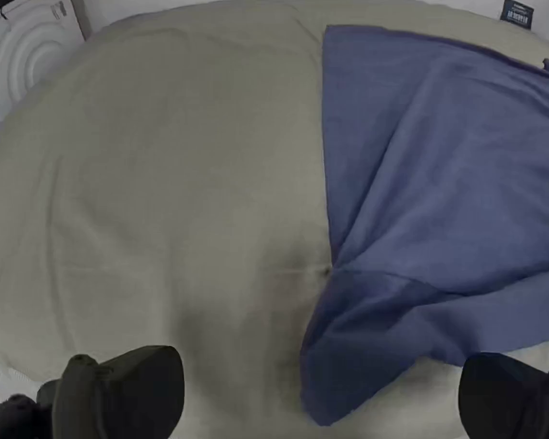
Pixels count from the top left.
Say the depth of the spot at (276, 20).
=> Estimated at 454 millimetres.
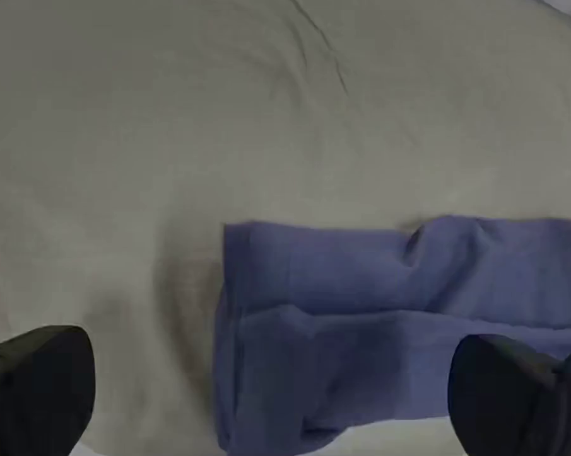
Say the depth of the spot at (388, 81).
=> Estimated at 341 millimetres.
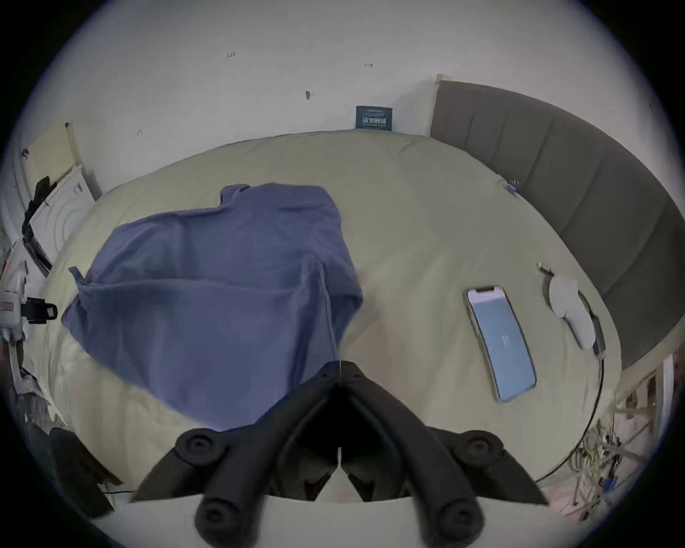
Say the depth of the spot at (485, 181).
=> Estimated at 383 millimetres.
